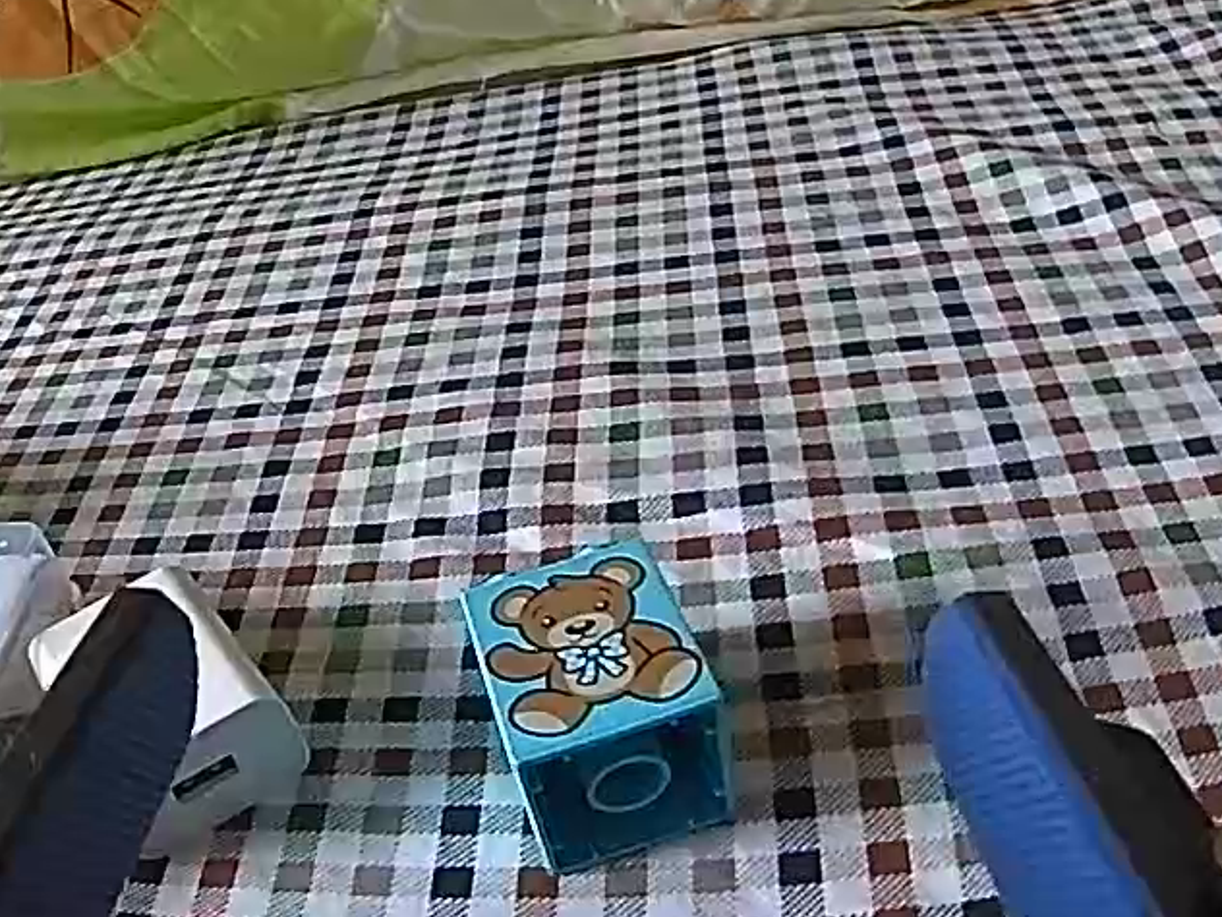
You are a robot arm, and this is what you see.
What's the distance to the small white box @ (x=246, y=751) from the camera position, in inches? 7.3
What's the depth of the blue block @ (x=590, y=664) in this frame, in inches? 6.6
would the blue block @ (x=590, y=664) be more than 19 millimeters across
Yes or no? Yes.
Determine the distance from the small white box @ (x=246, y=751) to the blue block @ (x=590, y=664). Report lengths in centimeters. 6.4
